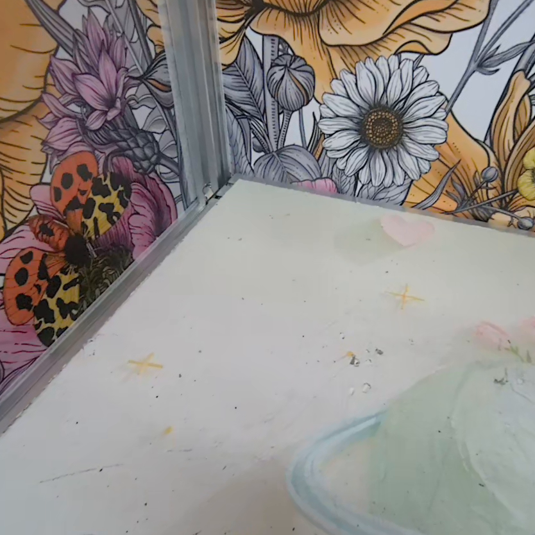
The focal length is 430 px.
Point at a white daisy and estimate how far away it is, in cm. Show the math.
Pixel: (382, 110)
Endpoints: (321, 130), (446, 114)
Size in the image = √((446 - 321)² + (130 - 114)²) = 126 px
Real size ≈ 12.6 cm
Depth = focal length × real size / size in the image = 430 × 12.6 / 126 = 43.0 cm
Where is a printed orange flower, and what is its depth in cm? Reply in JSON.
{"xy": [356, 3], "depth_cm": 37.8}
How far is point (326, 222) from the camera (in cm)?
41.7
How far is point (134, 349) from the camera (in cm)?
29.4
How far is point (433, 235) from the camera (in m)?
0.406
